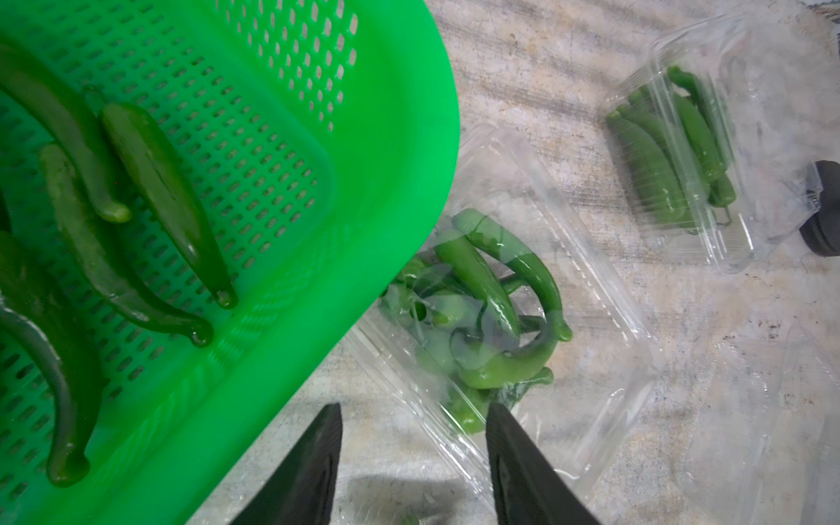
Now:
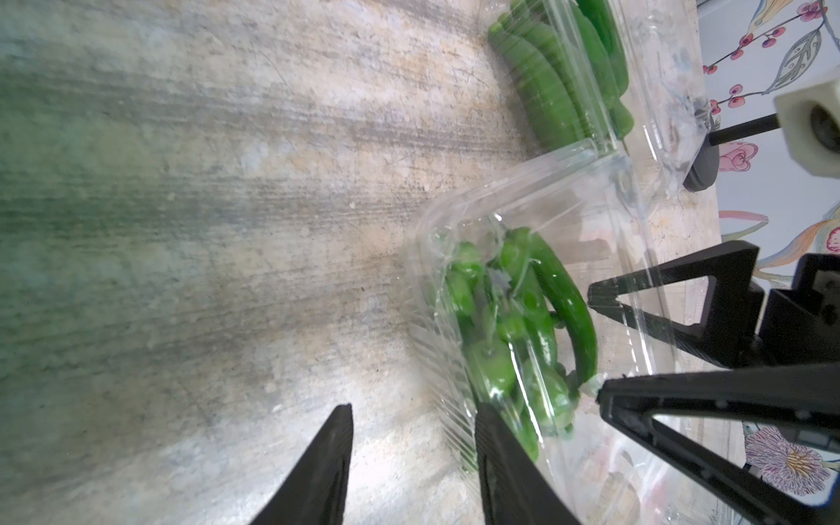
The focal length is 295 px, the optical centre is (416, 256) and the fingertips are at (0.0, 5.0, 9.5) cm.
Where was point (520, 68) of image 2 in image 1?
[632, 146]
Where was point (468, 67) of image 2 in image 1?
[590, 145]
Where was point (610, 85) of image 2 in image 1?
[714, 159]
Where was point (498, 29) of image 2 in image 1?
[616, 117]
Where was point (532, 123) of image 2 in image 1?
[637, 187]
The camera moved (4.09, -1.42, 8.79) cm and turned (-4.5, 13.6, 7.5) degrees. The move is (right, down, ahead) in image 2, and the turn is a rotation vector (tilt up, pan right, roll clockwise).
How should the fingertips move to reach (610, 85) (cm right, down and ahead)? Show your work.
Match in image 1: (714, 159)
Lens distortion: small
Corrected for the turn = (714, 159) rotated by (4.5, -13.6, -7.5) degrees = (591, 123)
Parallax in y = 123 - 85 = 38 px
Pixels from centre = 123 - 256 = -133 px
Depth = (focal length * move down - pixels from centre * move ahead) / parallax = (295 * (-1.42) - (-133) * 8.79) / 38 = (-418.9 - (-1169.07)) / 38 = 750.17 / 38 = 19.7 cm
Right of the camera ≈ 13.0 cm
Down from the camera ≈ -10.7 cm
Offset = (right, down, depth) - fingertips = (13.0, -10.7, 19.7) - (0.0, 5.0, 9.5) = (13.0, -15.7, 10.2) cm
Between the fingers? no
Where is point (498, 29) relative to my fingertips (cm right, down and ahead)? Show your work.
Match in image 1: (616, 117)
Lens distortion: small
Corrected for the turn = (616, 117) rotated by (4.5, -13.6, -7.5) degrees = (514, 86)
Parallax in y = 86 - 29 = 57 px
Pixels from centre = 86 - 256 = -170 px
Depth = (focal length * move down - pixels from centre * move ahead) / parallax = (295 * (-1.42) - (-170) * 8.79) / 57 = (-418.9 - (-1494.3)) / 57 = 1075.4 / 57 = 18.9 cm
Right of the camera ≈ 5.3 cm
Down from the camera ≈ -13.7 cm
Offset = (right, down, depth) - fingertips = (5.3, -13.7, 18.9) - (0.0, 5.0, 9.5) = (5.3, -18.7, 9.4) cm
Between the fingers? no
